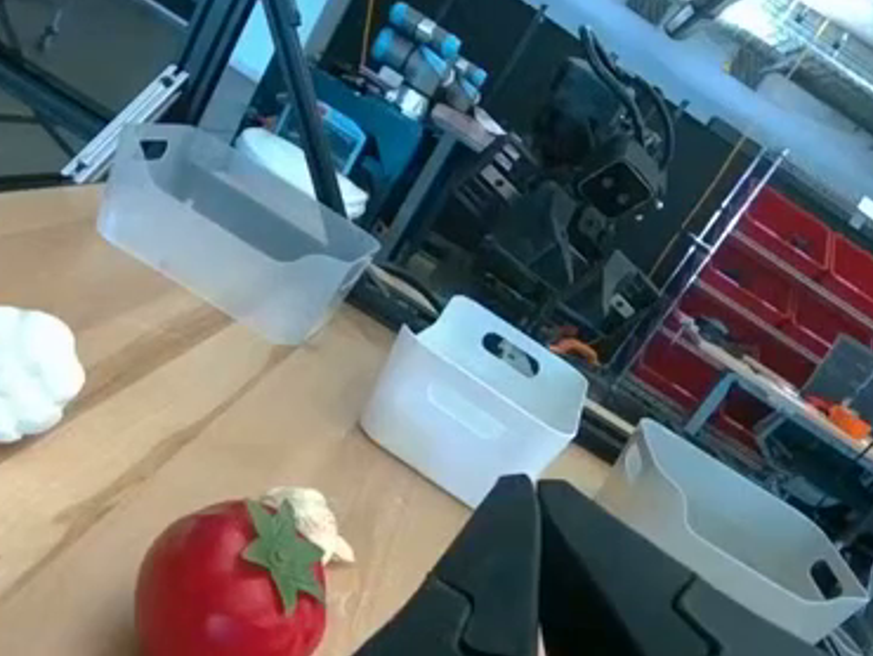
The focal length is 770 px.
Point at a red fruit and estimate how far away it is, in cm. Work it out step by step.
Location: (232, 572)
Endpoints: (138, 586), (324, 586)
Apparent size = 324 - 138 = 186 px
True size: about 6.4 cm
Depth = focal length * true size / apparent size = 770 * 6.4 / 186 = 26.5 cm
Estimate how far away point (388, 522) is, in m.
0.452
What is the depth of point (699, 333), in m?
3.658
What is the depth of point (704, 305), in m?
4.007
